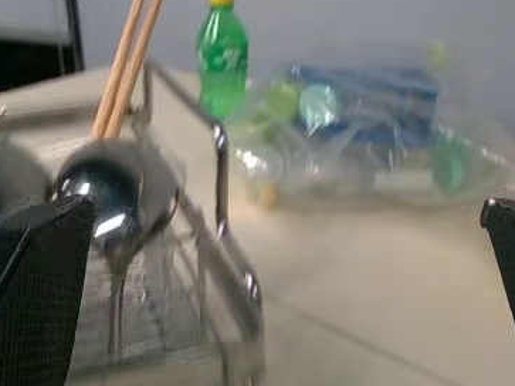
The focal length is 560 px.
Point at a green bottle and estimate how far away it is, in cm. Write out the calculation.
Pixel: (222, 44)
Edges: (197, 53), (247, 53)
Apparent size = 247 - 197 = 50 px
True size ~ 5.6 cm
Depth = focal length * true size / apparent size = 560 * 5.6 / 50 = 62.7 cm
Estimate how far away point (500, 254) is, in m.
0.09
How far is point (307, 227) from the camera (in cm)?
46.3
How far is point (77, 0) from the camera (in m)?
1.19
